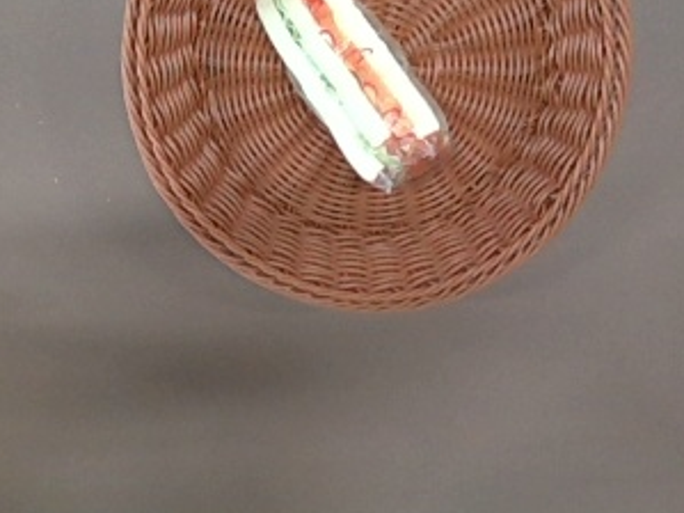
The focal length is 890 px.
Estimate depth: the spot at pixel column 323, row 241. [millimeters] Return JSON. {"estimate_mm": 581}
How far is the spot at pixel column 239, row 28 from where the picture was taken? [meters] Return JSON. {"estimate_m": 0.551}
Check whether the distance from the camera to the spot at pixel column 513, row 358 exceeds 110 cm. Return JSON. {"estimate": false}
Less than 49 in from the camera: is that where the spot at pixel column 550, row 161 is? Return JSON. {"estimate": true}
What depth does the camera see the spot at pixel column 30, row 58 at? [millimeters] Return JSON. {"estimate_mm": 566}
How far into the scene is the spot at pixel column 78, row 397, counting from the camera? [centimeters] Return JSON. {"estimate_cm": 63.3}
